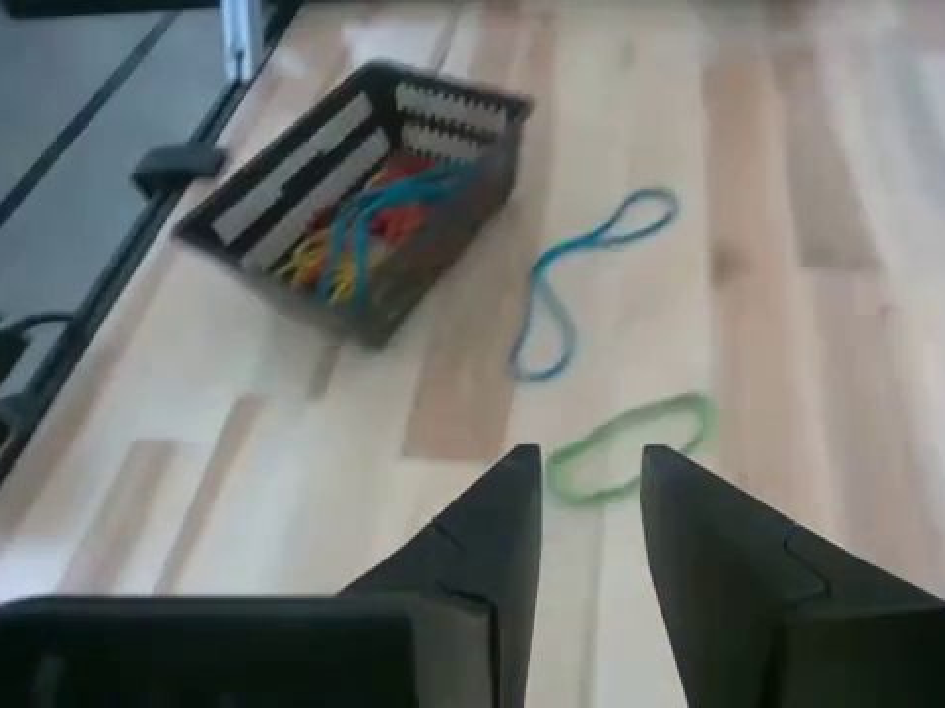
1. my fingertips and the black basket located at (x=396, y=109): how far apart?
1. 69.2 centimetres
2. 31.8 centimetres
2. 31.8 centimetres
